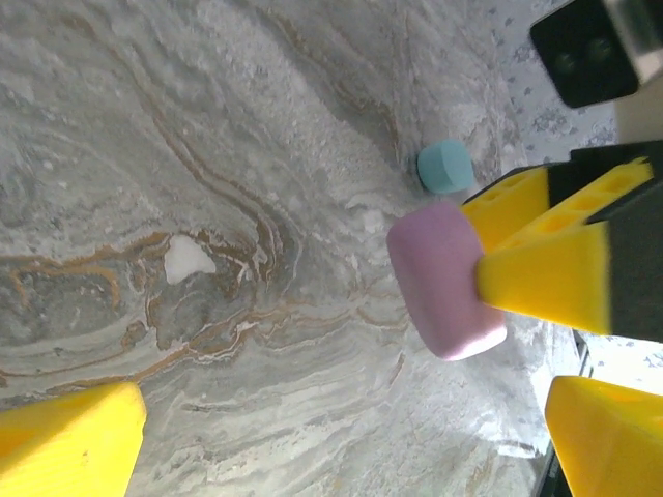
Q: Is a leftward sweep from the image centre the one that risks meeting the teal oval case near (445, 167)?
A: No.
Q: Moving the pink oval case near (445, 281) away from the photo's centre by pushing: which side is the pusher on, right or left?
A: Left.
